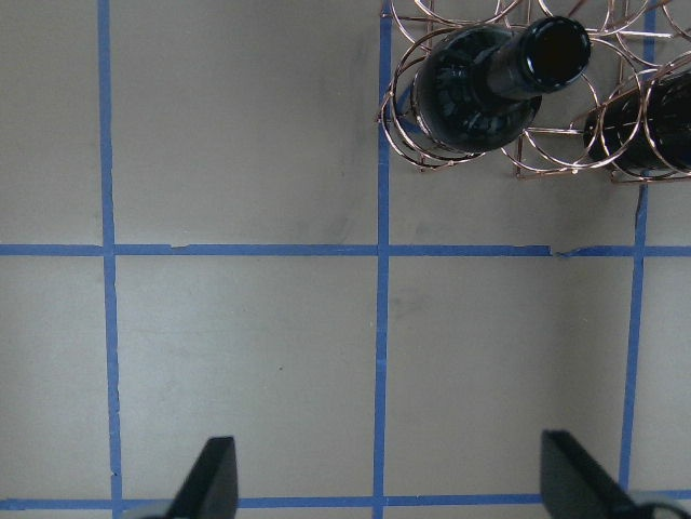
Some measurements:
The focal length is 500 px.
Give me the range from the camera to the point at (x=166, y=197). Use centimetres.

44.0 centimetres

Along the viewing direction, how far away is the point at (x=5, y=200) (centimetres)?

43.6 centimetres

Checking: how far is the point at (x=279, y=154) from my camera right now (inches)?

17.3 inches

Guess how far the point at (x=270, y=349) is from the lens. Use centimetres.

45.7 centimetres

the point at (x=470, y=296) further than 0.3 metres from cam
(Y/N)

Y

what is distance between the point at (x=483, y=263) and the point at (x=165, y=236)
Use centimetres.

28.7 centimetres

